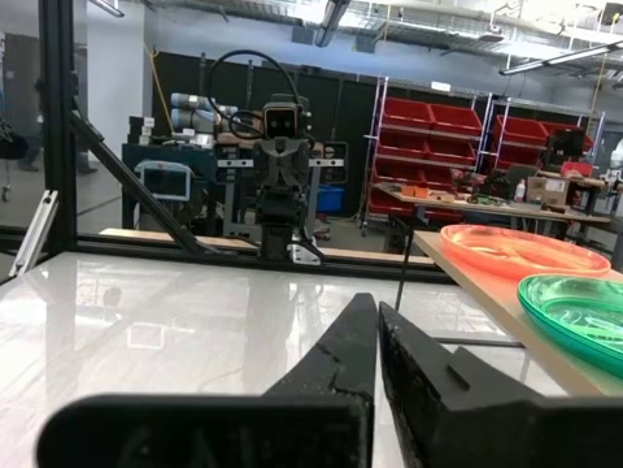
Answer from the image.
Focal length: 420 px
What is the depth value of the spot at 619,113?
Answer: roughly 4.81 m
What is the depth value of the spot at 46,328?
Answer: roughly 0.47 m
What is the depth value of the spot at 535,122?
Answer: roughly 4.11 m
What is the depth value of the spot at 439,94?
Answer: roughly 4.14 m
What is the depth value of the spot at 470,130?
Answer: roughly 4.02 m
What is the depth value of the spot at 140,52?
Answer: roughly 4.92 m
What depth does the camera see the spot at 460,113 at?
Answer: roughly 4.03 m
distance the spot at 46,328 and the spot at 535,122
Answer: roughly 4.60 m
